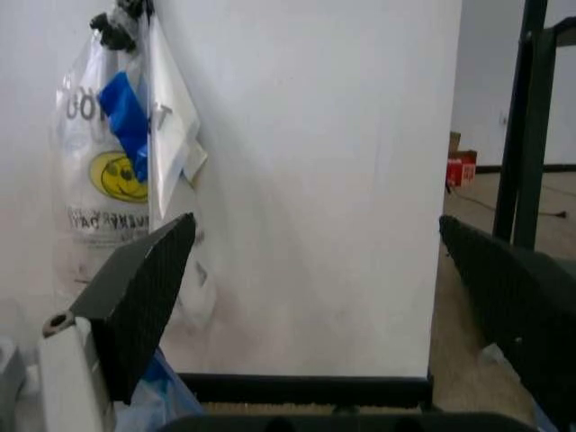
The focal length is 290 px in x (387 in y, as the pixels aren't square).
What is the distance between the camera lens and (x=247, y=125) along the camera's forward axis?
511 millimetres

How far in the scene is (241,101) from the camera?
0.503 m

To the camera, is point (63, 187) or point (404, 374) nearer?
point (63, 187)

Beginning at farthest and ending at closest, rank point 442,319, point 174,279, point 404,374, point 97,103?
point 442,319
point 404,374
point 97,103
point 174,279

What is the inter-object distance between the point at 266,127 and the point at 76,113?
1.012ft

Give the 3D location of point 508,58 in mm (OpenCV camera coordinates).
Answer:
(1815, -972, 2347)

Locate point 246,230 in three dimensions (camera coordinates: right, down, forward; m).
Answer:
(-0.073, 0.018, 0.547)

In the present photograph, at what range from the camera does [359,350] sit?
23.13 inches

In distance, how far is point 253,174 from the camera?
0.526 m

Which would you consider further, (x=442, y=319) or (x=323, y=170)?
(x=442, y=319)

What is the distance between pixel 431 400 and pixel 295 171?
452 millimetres

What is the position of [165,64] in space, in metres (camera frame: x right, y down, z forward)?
(-0.183, -0.176, 0.444)

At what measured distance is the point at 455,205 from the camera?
1.821 m

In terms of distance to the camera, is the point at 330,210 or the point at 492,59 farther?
the point at 492,59

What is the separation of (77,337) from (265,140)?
0.467 m

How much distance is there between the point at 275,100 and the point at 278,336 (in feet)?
1.118

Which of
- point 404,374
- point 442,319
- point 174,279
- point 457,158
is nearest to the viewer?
point 174,279

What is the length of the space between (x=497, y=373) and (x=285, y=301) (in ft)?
1.704

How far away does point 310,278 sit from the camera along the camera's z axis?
561 mm

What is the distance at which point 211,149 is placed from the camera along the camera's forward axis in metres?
0.520

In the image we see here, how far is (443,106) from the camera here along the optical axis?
1.621 ft

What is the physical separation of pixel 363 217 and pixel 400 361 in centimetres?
24.4

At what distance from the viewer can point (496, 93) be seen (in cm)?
237.1
